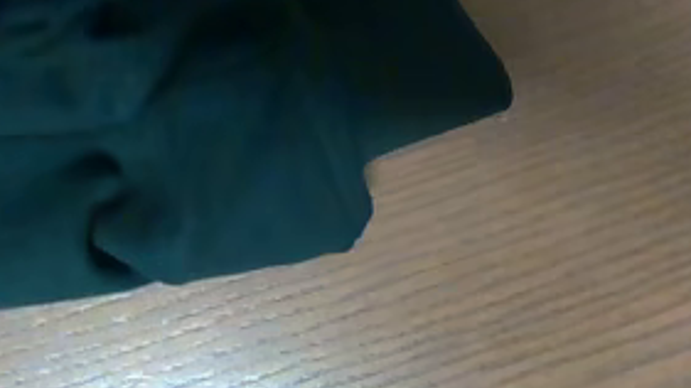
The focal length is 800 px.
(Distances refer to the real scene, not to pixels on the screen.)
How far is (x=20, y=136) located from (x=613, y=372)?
0.669ft

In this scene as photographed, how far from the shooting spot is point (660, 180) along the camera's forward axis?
0.275 meters

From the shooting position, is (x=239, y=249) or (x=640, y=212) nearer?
(x=239, y=249)

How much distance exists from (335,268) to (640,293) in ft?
0.342

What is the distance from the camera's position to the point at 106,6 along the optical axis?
9.10 inches

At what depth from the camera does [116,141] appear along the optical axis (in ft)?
0.757

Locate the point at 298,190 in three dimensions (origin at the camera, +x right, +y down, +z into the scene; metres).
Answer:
(-0.014, -0.001, 0.244)

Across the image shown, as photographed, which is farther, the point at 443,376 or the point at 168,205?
the point at 443,376

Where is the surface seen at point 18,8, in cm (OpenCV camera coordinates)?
(-9.1, -5.1, 22.3)

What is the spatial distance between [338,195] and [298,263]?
0.094 feet

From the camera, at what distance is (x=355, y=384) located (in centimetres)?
26.0

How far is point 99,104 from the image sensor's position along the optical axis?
8.93 inches

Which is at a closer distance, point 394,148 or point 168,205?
point 168,205

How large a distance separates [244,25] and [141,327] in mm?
101

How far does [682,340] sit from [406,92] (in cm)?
12.8

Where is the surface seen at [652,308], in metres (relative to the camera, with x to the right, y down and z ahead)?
(0.104, 0.039, 0.273)

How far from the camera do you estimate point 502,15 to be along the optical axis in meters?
0.271

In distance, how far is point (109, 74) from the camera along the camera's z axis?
22.8 cm

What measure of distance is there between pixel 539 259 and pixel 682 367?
0.063 m

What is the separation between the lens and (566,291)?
0.884ft

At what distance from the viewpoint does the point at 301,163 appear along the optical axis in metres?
0.244
